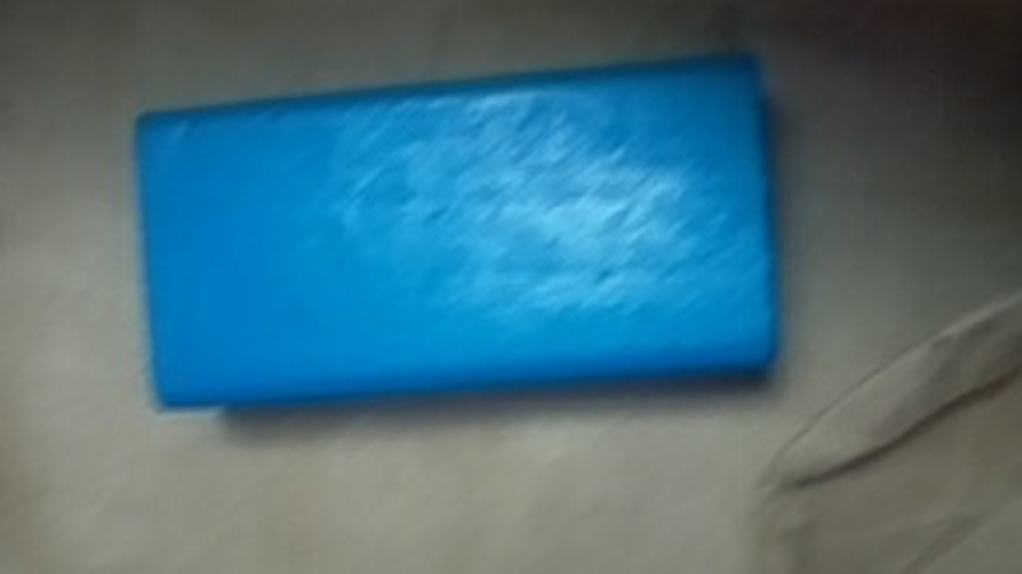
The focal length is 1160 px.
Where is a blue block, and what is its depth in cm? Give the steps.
Pixel: (456, 229)
Endpoints: (146, 254), (774, 215)
Span in pixels = √((774 − 146)² + (254 − 215)²) = 629 px
Physical span ≈ 6.1 cm
Distance from the camera = focal length × physical span ÷ span in pixels = 1160 × 6.1 ÷ 629 = 11.2 cm
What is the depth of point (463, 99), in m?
0.110
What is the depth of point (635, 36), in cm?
12.0
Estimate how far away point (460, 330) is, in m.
0.109
